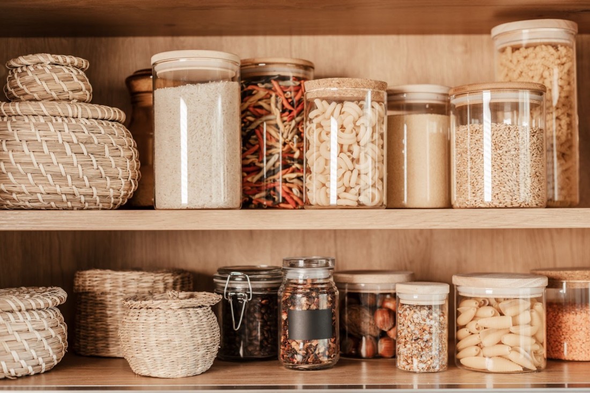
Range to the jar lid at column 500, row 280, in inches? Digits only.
41.4
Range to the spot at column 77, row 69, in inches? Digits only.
43.1
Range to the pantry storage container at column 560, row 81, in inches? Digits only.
43.7
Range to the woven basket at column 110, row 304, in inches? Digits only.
44.4
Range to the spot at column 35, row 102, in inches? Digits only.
41.8
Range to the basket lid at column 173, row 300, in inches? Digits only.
41.2
